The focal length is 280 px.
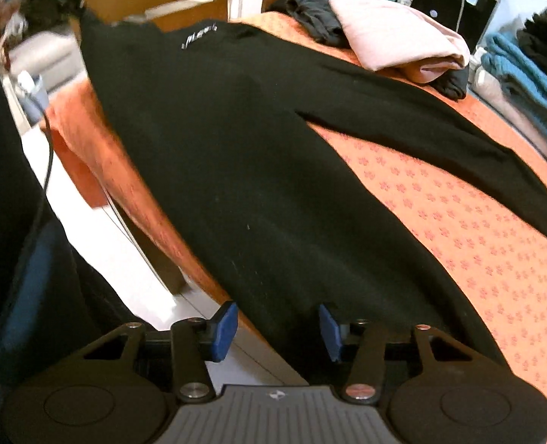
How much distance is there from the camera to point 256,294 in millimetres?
177

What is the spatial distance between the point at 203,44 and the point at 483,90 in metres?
0.572

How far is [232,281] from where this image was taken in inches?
7.11

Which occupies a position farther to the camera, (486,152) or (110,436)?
(486,152)

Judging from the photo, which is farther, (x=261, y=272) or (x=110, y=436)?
(x=261, y=272)

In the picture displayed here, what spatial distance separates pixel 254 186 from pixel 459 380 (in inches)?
7.51

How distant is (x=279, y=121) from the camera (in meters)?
0.246

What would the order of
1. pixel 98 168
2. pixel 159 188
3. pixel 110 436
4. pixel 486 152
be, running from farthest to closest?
pixel 486 152
pixel 98 168
pixel 159 188
pixel 110 436

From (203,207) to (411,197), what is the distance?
0.191 m

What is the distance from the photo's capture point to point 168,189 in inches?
8.36

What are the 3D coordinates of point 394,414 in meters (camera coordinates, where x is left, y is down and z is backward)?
(-0.024, 0.038, -0.043)

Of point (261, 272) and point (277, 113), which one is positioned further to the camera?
point (277, 113)

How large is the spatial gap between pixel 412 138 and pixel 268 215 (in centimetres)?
20.8

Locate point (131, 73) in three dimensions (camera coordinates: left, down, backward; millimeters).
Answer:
(166, -177, -269)

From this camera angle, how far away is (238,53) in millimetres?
357

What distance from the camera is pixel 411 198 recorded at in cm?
25.1

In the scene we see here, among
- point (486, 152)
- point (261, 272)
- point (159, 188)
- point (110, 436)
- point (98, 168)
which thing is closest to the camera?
point (110, 436)

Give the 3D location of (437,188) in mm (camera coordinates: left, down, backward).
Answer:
(-174, -38, -264)

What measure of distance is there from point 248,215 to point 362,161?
0.139 meters

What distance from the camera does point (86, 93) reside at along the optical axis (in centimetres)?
28.9

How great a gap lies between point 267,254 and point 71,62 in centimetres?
248.5

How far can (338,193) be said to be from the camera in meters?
0.211

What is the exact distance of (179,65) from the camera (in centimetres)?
30.2
